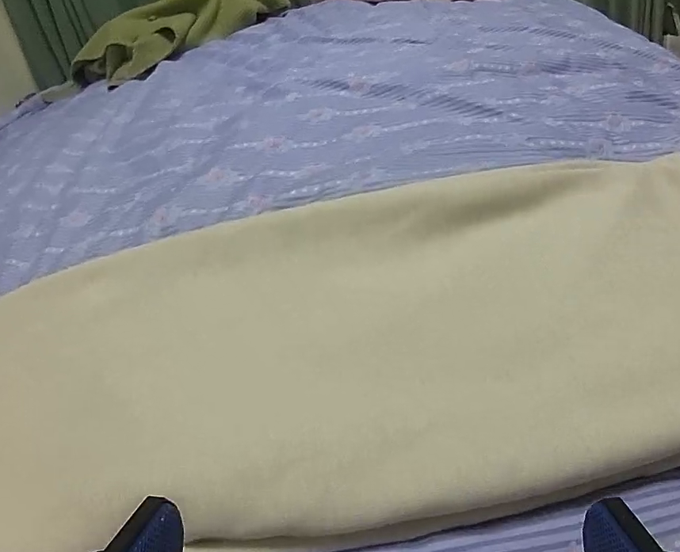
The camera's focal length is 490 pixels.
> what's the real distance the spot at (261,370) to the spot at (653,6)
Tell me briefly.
Somewhere around 90.7 inches.
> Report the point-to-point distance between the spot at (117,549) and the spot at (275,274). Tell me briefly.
Roughly 9.4 inches in a straight line.
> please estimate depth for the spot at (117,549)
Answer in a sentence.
It's about 3.2 inches away.
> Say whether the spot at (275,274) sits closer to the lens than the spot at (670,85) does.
Yes.
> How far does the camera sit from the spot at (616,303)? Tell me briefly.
Maybe 9.7 inches.
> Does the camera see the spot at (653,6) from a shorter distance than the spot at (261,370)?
No.
